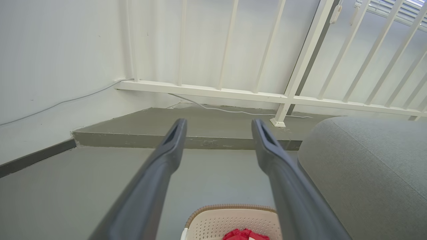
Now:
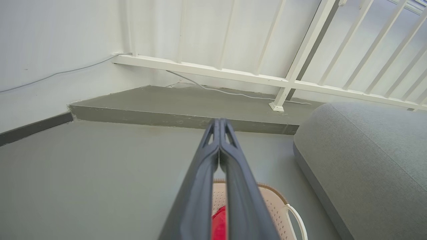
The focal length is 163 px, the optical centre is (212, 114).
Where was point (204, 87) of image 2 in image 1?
[205, 106]
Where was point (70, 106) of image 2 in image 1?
[73, 133]
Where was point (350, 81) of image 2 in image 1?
[349, 93]
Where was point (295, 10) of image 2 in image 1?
[289, 29]
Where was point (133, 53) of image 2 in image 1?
[135, 79]
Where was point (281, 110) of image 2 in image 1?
[283, 125]
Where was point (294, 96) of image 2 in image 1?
[294, 110]
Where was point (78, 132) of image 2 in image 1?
[81, 158]
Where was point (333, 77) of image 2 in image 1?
[332, 90]
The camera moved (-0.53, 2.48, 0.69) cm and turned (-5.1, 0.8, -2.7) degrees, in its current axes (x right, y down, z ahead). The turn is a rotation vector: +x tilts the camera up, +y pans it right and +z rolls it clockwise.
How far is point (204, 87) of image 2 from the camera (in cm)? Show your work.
Match in image 1: (205, 106)
Lens distortion: small
Without the rotation = (205, 106) rotated by (5.1, -0.8, 2.7) degrees = (203, 91)
Shift in y = 91 - 87 = 4 px, too small to triangulate
Estimated depth ~ 98.7 cm
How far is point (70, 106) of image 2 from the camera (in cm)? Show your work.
Match in image 1: (73, 133)
Lens distortion: too large to triangulate
Estimated depth ~ 63.7 cm
